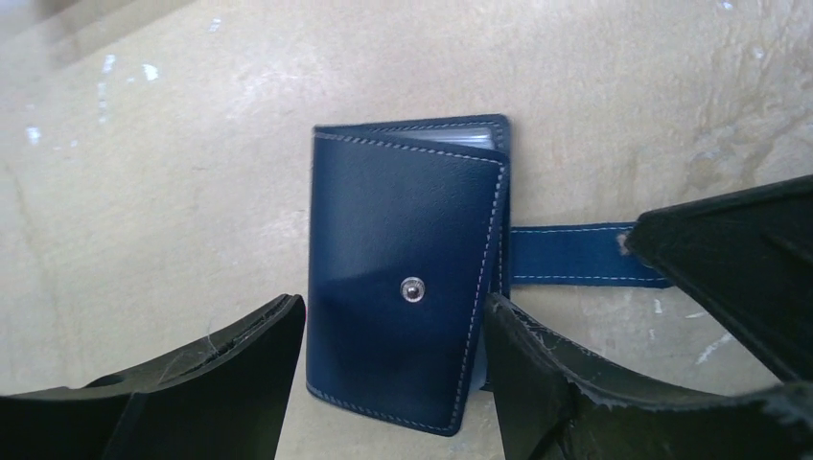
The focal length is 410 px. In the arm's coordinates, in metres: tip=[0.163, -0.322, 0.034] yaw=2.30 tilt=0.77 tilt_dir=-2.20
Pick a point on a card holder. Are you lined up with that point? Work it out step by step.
Card holder: pixel (407, 263)
Spot straight below the gripper: (392, 302)
Gap right in the picture ≈ 0.005 m
Gap up in the picture ≈ 0.014 m
Picture right, in the arm's axes = (cos(yaw), sin(yaw)) = (cos(2.30), sin(2.30)) = (-0.666, 0.746)
Picture up, in the arm's axes = (-sin(yaw), cos(yaw)) = (-0.746, -0.666)
Move = gap right × picture right + gap up × picture up = 0.005 × (-0.666, 0.746) + 0.014 × (-0.746, -0.666) = (-0.014, -0.006) m
New position = tip + move = (0.163, -0.322) + (-0.014, -0.006) = (0.149, -0.328) m
Length of the move = √((-0.014)² + (-0.006)²) = 0.015 m
Lined up (within 0.02 m)? 0.015 < 0.02, so yes
